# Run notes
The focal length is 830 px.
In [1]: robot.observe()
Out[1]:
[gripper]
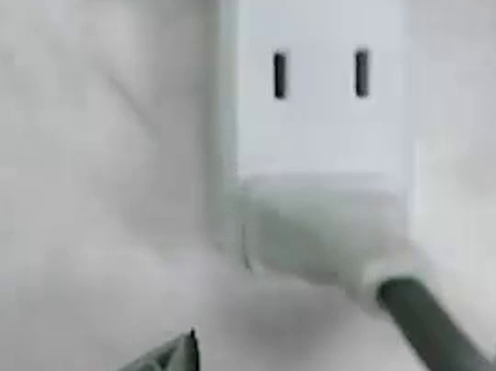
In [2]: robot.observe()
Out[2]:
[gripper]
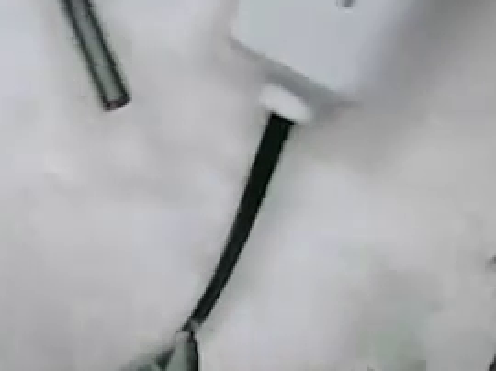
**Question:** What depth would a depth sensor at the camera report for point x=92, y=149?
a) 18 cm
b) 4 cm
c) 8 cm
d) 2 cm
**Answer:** a) 18 cm

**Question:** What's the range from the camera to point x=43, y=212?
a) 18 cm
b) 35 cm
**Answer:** a) 18 cm

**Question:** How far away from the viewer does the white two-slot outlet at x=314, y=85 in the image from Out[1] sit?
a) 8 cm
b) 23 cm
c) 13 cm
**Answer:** c) 13 cm

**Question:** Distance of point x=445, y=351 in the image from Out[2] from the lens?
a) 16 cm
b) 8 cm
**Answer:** a) 16 cm

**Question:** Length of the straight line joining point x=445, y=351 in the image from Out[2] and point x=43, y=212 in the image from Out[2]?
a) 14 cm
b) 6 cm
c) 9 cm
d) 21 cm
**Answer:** c) 9 cm

